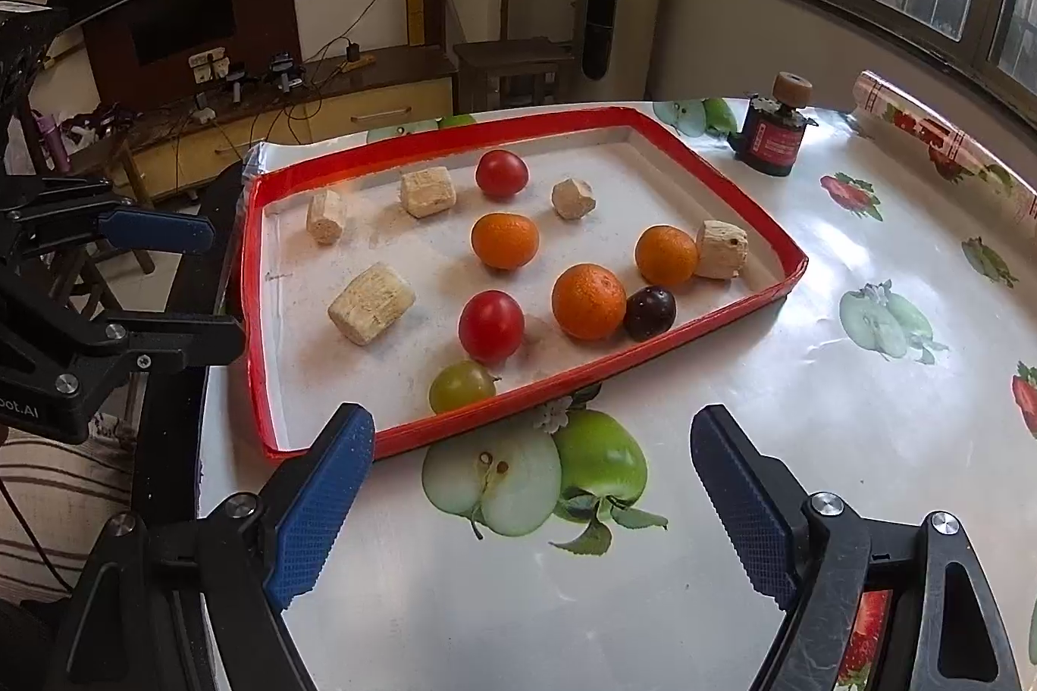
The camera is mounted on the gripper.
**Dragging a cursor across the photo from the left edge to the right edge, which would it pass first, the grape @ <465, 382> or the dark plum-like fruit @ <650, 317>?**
the grape

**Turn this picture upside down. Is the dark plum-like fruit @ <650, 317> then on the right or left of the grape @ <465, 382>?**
left

